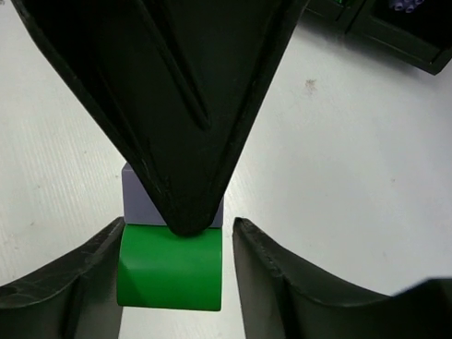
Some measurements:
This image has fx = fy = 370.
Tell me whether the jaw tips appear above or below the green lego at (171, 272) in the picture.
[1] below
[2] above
[2] above
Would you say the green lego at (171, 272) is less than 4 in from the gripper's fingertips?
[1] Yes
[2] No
[1] Yes
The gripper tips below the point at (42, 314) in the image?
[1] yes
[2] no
[2] no
